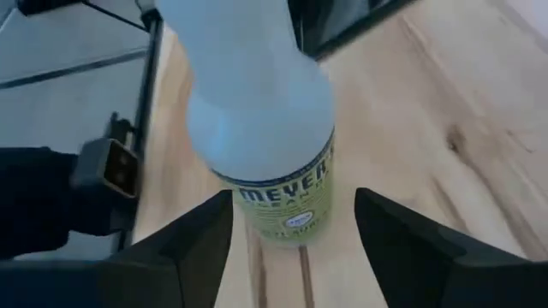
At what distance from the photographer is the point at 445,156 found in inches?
8.62

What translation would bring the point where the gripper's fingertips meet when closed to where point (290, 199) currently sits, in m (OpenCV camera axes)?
(-0.003, 0.002, 0.016)

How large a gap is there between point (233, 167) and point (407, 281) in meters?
0.069

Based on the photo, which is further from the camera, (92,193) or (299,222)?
(92,193)

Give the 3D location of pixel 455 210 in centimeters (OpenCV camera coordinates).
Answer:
(12.9, 4.0, 19.5)

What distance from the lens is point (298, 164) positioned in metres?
0.109

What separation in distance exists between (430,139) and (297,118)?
0.175 metres

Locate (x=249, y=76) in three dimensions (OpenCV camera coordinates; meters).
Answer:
(-0.008, -0.025, 0.087)

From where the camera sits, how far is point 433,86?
0.848 ft

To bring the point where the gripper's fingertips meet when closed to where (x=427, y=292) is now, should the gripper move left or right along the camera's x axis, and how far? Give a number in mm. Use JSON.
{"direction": "right", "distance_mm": 26}

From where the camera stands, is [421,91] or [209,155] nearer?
[209,155]

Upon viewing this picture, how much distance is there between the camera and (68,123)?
141.1 centimetres

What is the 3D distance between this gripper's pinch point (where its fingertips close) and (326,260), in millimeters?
103

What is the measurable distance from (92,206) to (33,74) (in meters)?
1.982

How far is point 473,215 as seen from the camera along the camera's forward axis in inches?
7.56

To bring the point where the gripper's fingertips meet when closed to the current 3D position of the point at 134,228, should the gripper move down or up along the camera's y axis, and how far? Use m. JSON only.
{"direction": "down", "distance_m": 0.042}

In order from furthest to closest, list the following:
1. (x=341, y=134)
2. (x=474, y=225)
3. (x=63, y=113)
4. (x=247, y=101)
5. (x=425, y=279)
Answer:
(x=63, y=113)
(x=341, y=134)
(x=474, y=225)
(x=247, y=101)
(x=425, y=279)

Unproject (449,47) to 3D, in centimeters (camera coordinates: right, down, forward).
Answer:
(17.9, -11.0, 28.1)

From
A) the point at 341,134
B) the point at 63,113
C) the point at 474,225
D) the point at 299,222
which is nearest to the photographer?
the point at 299,222

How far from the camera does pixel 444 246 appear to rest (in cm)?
6.2

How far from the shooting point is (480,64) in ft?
0.860

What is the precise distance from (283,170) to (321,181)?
0.094 ft

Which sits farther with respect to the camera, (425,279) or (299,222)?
(299,222)

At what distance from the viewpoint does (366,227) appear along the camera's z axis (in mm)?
95

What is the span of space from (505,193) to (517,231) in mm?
27

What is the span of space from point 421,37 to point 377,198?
10.92 inches

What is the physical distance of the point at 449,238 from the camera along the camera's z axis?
65 millimetres
